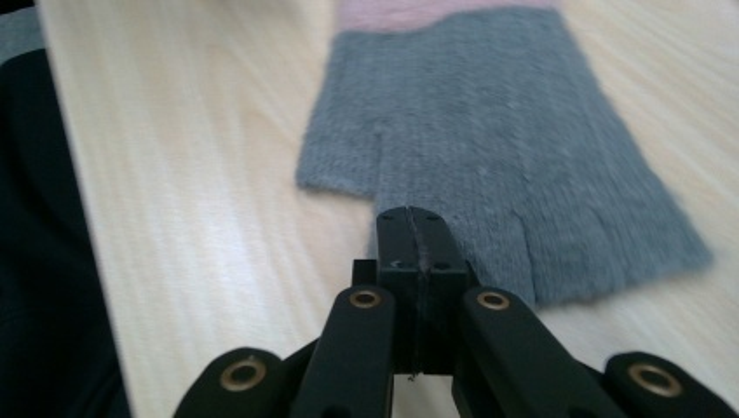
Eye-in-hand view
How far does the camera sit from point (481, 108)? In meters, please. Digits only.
0.138
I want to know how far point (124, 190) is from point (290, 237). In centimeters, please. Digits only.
6.9
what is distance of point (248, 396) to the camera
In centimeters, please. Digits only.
5.1
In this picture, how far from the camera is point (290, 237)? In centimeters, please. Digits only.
12.7
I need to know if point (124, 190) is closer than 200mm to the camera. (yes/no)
Yes.
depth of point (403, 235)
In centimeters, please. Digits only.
8.7
